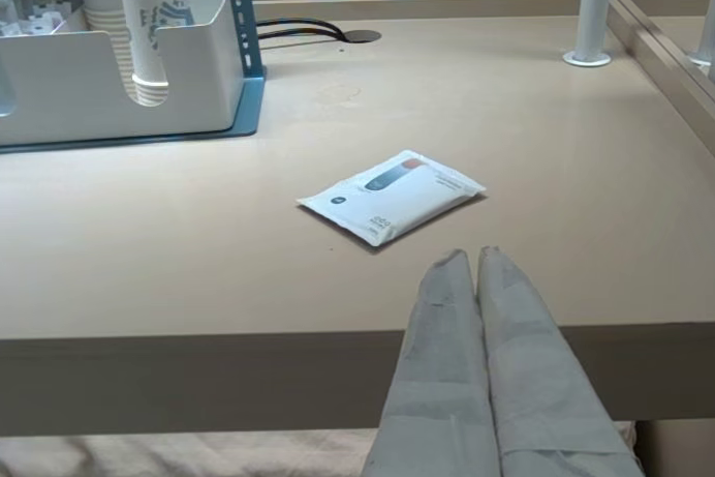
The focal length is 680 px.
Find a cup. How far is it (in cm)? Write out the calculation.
Location: (155, 4)
Edge pixels: (129, 30), (193, 18)
Size in pixels = √((193 - 129)² + (30 - 18)²) = 65 px
True size ≈ 5.7 cm
Depth = focal length · true size / size in pixels = 680 · 5.7 / 65 = 59.6 cm
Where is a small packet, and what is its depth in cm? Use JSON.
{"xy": [408, 190], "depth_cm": 55.3}
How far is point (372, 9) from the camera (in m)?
0.950
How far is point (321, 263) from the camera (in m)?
0.486
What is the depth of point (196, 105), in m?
0.640
